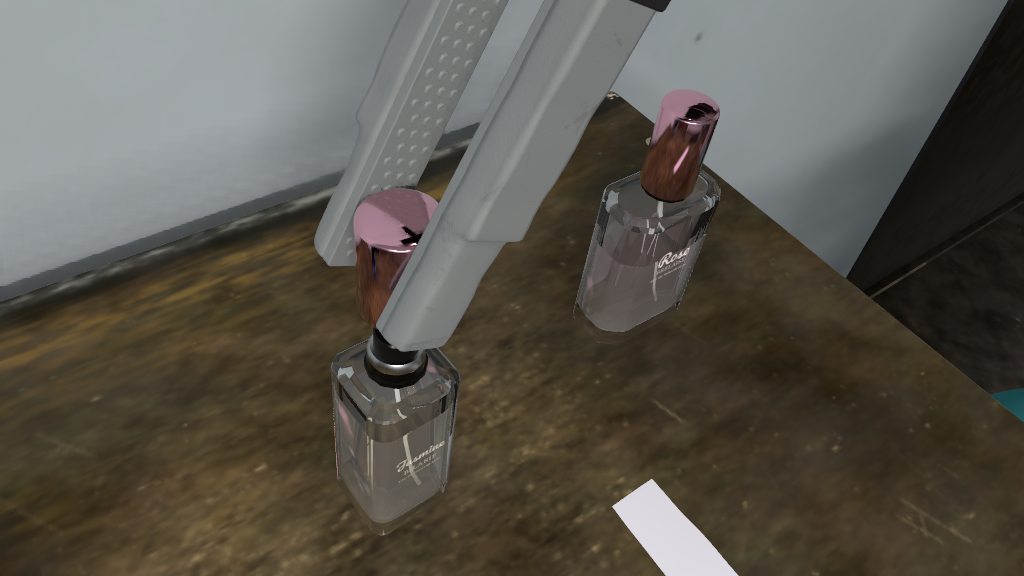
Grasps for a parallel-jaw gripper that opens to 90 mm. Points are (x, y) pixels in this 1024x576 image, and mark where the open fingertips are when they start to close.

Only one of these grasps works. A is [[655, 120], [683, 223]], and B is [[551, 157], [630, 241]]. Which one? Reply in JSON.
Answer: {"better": "A", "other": "misses"}

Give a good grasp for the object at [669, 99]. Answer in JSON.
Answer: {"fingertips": [[617, 128], [729, 216]]}

